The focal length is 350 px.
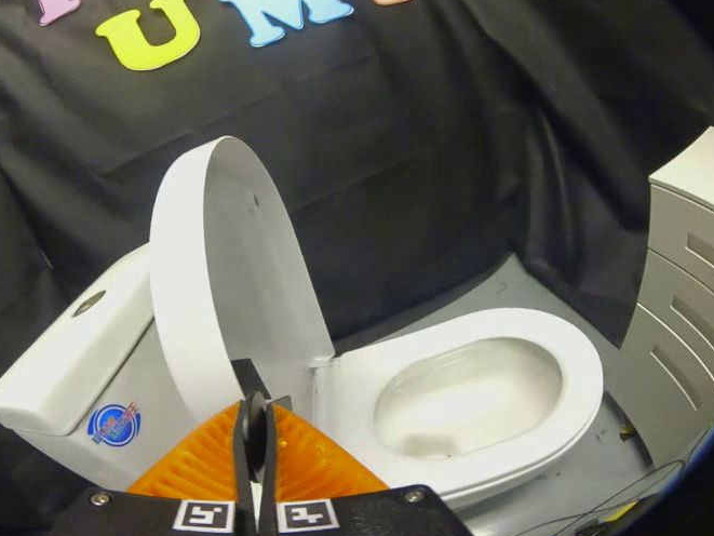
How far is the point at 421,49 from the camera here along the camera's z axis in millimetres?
983

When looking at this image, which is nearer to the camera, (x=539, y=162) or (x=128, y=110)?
(x=128, y=110)

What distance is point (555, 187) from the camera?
1.034 m

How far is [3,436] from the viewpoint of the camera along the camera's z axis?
0.455m

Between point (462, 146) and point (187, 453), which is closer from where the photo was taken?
point (187, 453)

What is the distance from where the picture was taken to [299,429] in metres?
0.118

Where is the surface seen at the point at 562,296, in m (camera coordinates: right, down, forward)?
(0.724, 0.112, 1.076)

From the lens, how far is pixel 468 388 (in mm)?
552

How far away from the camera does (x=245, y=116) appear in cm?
89.1

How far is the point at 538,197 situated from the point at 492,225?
23.7 cm

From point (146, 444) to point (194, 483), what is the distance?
0.663 feet

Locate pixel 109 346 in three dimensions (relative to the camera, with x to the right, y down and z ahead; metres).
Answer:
(-0.186, 0.073, 0.218)

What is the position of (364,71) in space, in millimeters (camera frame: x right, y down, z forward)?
(66, -700, 963)

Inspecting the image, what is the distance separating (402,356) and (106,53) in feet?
3.911

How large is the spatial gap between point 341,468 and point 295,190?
992mm

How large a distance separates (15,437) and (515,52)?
1.936 metres

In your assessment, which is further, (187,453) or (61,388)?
(61,388)

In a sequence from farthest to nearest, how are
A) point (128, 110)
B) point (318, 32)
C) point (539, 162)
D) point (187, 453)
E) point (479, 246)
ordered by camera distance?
point (479, 246)
point (539, 162)
point (318, 32)
point (128, 110)
point (187, 453)

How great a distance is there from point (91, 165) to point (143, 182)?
0.169 m

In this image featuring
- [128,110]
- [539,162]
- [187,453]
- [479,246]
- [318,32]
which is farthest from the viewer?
[479,246]

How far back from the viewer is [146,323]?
273 millimetres

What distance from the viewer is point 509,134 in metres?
1.118

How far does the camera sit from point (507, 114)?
3.512ft
